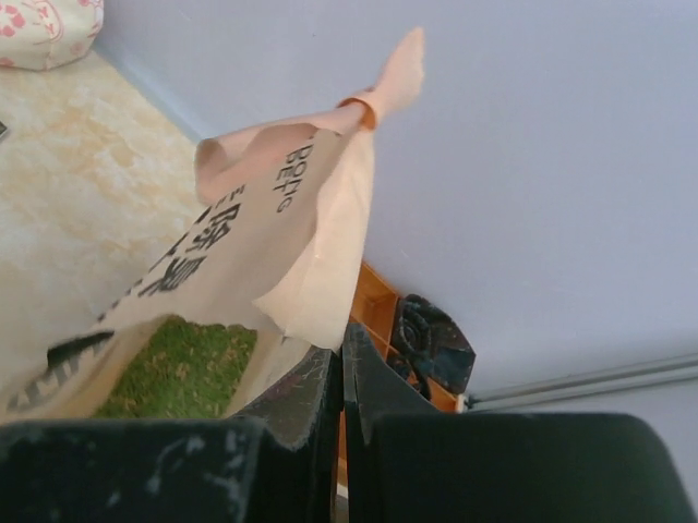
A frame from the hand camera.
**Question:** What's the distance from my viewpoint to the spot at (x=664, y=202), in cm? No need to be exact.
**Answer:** 50

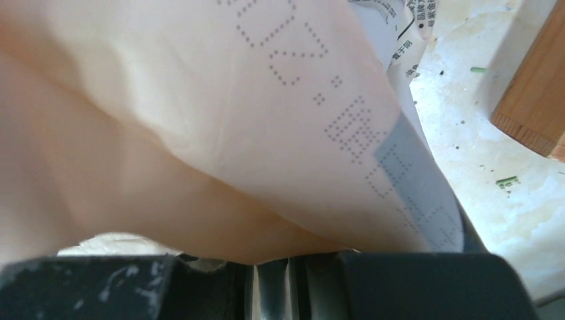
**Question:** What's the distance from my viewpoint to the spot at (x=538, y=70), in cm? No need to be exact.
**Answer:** 13

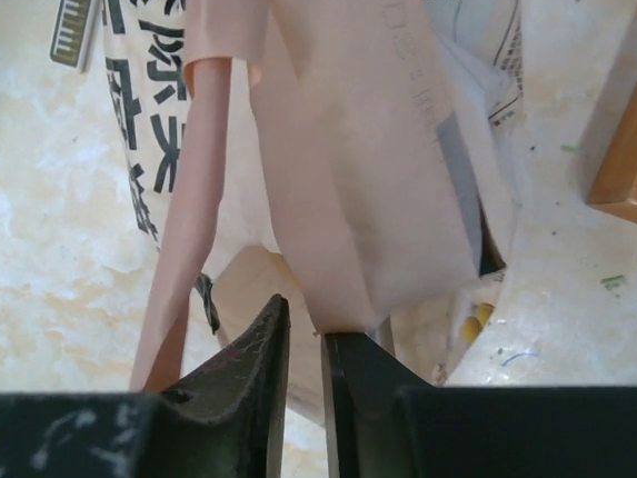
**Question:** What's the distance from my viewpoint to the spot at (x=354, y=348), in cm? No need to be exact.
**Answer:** 10

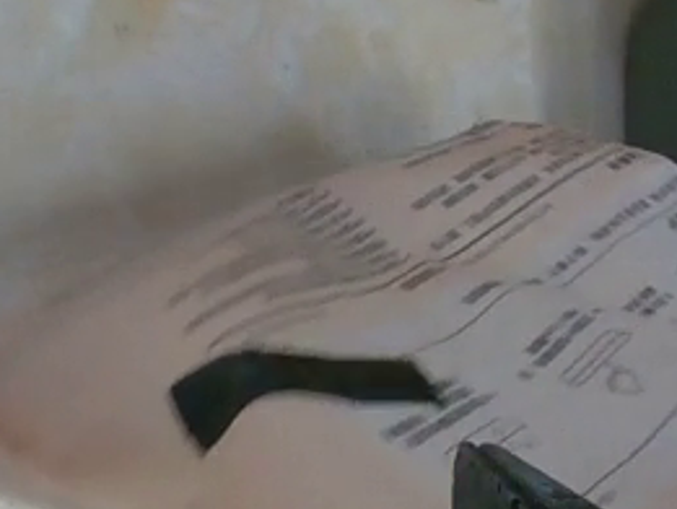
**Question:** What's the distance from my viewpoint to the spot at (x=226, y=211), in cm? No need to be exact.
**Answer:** 41

